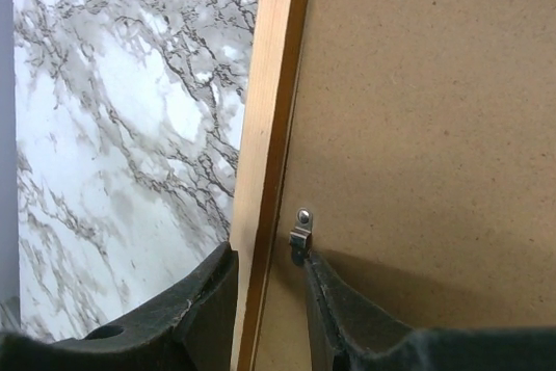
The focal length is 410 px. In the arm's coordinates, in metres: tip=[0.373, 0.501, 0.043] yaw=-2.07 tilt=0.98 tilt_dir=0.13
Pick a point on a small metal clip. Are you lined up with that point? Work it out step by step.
Small metal clip: at (301, 232)
Going straight down, the gripper lands at: (290, 254)
Gap right in the picture ≈ 0.007 m
Gap up in the picture ≈ 0.010 m
Picture right, in the arm's axes = (cos(yaw), sin(yaw)) = (cos(-2.07), sin(-2.07)) = (-0.479, -0.878)
Picture up, in the arm's axes = (-sin(yaw), cos(yaw)) = (0.878, -0.479)
Move = gap right · picture right + gap up · picture up = 0.007 · (-0.479, -0.878) + 0.010 · (0.878, -0.479) = (0.005, -0.011) m
Target = tip + move = (0.373, 0.501) + (0.005, -0.011) = (0.378, 0.490) m
Length of the move = √(0.005² + (-0.011)²) = 0.012 m
Lined up (within 0.02 m)? 0.012 < 0.02, so yes
